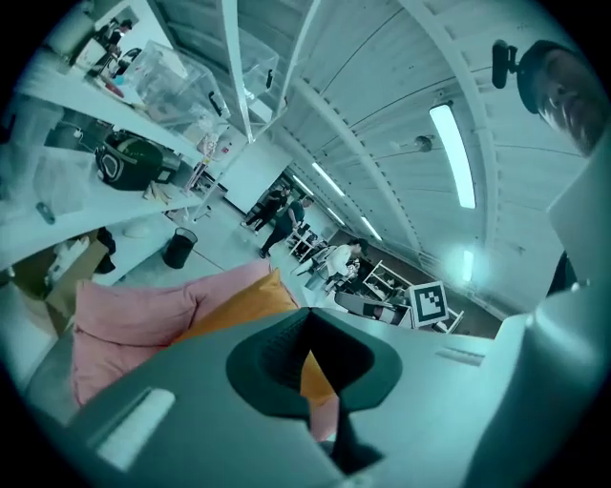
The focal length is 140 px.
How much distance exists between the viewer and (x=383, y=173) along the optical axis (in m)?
2.484

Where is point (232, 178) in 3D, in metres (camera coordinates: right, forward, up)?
(-2.458, 4.224, 2.008)

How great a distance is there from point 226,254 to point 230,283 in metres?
1.934

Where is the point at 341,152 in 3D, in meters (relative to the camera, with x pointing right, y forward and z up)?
(0.744, 2.828, 1.923)

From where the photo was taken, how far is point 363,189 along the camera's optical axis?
3527 mm

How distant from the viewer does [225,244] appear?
7.768 ft

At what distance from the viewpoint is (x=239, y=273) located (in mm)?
519

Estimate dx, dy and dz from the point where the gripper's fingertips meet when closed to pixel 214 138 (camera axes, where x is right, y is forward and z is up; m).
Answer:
(-0.648, 0.659, 0.751)

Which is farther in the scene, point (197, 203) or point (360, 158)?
point (360, 158)

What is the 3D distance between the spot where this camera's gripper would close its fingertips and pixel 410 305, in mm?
177

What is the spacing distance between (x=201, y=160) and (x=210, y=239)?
5.431 feet

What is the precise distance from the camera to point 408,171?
194.5 cm

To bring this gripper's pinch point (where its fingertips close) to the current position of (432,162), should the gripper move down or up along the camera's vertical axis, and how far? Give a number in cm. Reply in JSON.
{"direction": "up", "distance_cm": 110.4}

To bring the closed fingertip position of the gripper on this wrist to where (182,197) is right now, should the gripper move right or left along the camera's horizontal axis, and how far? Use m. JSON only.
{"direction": "left", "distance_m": 1.085}

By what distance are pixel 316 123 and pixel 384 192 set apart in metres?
1.984

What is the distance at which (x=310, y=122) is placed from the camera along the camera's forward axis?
2.555 metres

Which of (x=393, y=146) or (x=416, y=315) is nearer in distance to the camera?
(x=416, y=315)

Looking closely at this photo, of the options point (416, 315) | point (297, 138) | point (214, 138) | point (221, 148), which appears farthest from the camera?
point (297, 138)

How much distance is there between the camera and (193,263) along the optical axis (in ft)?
4.595

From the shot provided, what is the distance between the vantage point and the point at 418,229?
302.8 cm

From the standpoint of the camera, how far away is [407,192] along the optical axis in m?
2.378

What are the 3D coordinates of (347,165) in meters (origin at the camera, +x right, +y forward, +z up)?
(0.951, 3.084, 1.740)

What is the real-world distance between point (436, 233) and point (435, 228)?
0.522ft

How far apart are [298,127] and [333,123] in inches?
58.78

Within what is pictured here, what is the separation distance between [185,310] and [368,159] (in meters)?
2.996

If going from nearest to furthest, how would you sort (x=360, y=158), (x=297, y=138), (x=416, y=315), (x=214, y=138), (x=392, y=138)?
(x=416, y=315)
(x=214, y=138)
(x=392, y=138)
(x=360, y=158)
(x=297, y=138)

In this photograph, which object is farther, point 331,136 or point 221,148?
point 331,136
